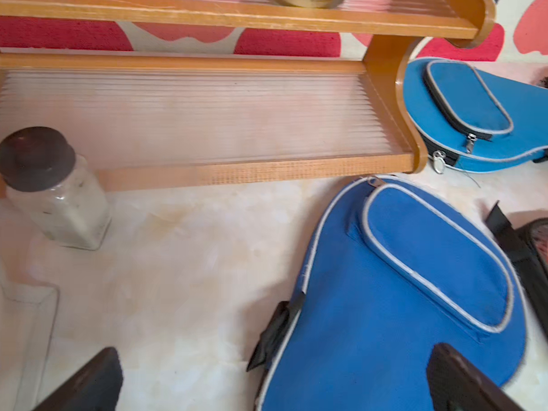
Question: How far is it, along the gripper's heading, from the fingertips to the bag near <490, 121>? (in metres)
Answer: about 0.314 m

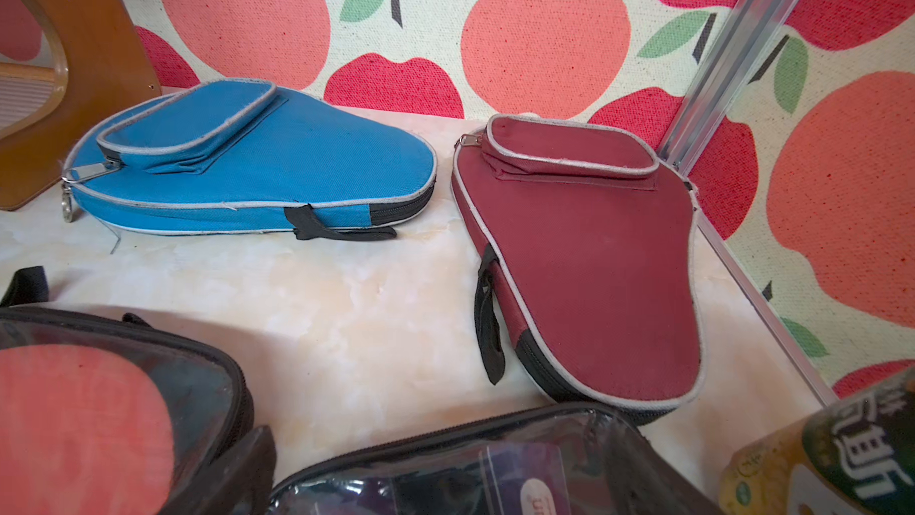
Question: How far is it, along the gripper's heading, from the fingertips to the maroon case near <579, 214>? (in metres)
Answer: about 0.170 m

